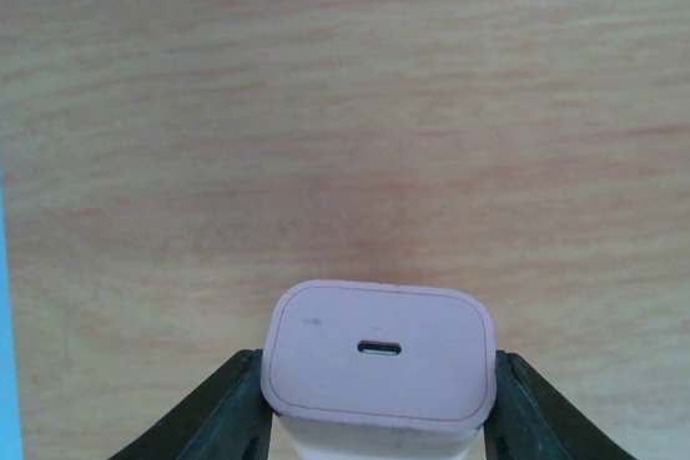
<question>Give the distance from the end effector fingertips to the small pink charger plug near x=379, y=352. I need it in millimeters. Leave out the unit.</question>
<answer>8</answer>
